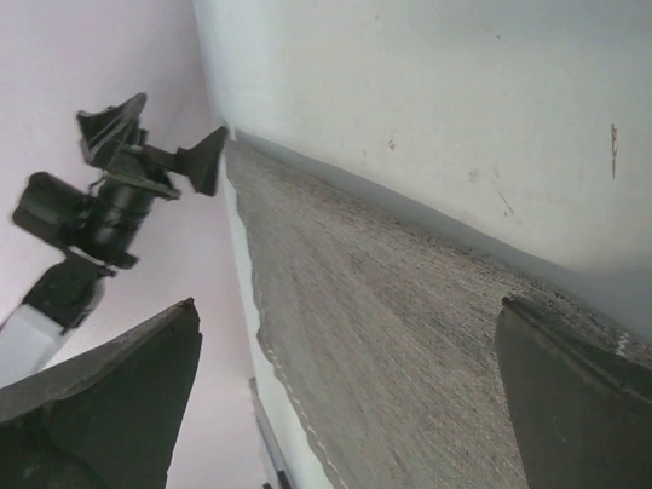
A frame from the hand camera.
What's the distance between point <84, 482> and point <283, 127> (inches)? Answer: 11.1 in
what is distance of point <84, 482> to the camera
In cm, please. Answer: 8.4 cm
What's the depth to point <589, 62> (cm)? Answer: 10.2 cm
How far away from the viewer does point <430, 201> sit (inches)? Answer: 6.8 in
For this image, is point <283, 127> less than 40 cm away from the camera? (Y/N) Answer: Y
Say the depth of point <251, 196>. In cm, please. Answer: 46.8 cm
